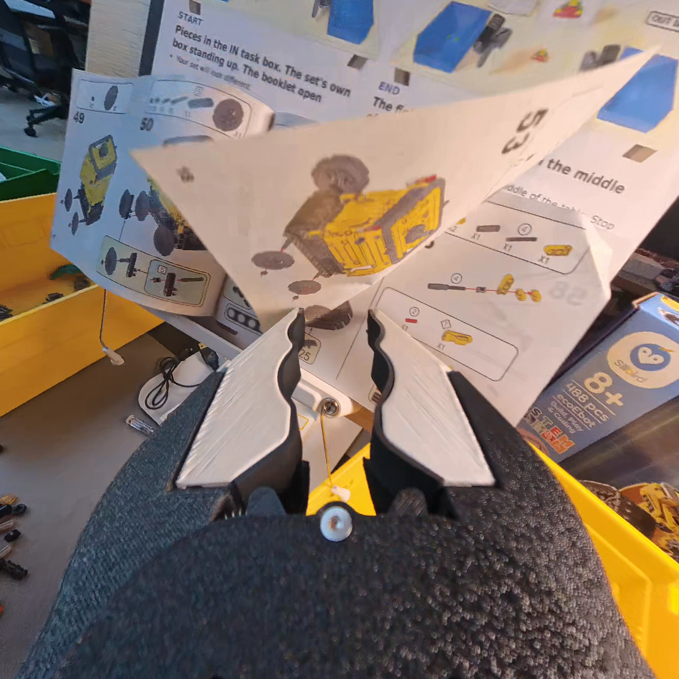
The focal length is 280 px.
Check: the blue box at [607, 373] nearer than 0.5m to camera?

yes

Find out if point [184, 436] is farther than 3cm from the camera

yes

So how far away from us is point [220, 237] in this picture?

8.6cm

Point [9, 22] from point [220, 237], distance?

374.4cm

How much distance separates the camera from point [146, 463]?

6.5cm

